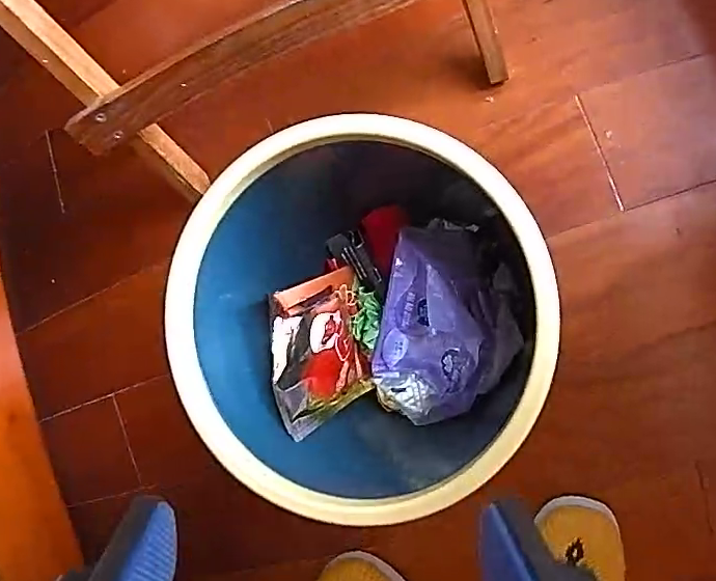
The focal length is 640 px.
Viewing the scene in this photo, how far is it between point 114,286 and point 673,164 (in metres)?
0.60

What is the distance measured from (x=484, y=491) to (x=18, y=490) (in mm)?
429

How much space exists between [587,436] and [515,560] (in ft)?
1.65

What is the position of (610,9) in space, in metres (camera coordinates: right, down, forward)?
(0.244, -0.274, 0.539)

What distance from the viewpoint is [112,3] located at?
70.2 centimetres

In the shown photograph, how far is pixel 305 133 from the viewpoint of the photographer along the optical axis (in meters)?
0.35

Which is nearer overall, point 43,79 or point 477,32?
point 477,32

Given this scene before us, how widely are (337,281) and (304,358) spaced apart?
0.07 metres

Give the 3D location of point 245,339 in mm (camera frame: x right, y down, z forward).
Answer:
(-76, 33, 423)

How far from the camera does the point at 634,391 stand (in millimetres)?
535

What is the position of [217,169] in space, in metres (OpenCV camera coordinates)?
(-0.146, -0.128, 0.651)

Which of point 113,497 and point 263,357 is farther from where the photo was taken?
point 113,497

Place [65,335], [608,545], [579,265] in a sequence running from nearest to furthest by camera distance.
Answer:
[608,545] → [579,265] → [65,335]

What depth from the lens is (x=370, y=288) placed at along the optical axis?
487mm

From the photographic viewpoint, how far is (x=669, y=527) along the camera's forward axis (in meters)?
0.52

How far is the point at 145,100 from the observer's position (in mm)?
499

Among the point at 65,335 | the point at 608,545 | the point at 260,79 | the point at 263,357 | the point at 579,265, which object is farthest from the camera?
the point at 65,335

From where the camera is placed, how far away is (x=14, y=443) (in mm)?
501

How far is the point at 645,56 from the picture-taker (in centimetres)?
53.0

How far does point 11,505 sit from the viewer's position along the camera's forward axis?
0.47 meters

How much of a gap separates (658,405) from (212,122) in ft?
1.73

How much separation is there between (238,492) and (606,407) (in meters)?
0.39

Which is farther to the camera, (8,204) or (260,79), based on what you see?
(8,204)
